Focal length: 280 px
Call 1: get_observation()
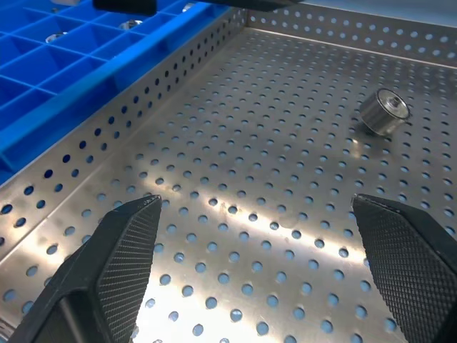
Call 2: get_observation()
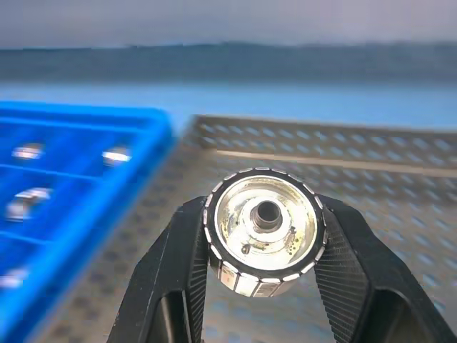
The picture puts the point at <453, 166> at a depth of 22.9 cm.
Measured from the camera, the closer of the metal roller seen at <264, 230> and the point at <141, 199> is the metal roller seen at <264, 230>.
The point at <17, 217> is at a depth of 25.5 cm.
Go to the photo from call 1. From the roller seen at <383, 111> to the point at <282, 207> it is 13.5 cm.
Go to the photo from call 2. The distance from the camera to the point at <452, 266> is 19.0 cm.
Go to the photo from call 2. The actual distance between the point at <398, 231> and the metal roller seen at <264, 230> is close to 17.7 cm.
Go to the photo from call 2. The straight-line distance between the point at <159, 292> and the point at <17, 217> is 26.4 cm.
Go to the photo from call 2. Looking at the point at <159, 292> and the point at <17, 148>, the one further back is the point at <17, 148>.
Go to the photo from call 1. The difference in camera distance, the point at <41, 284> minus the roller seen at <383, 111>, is -7.6 cm.
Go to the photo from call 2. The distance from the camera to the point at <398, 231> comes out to 20.8 cm.
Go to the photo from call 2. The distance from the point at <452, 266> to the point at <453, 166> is 8.6 cm.
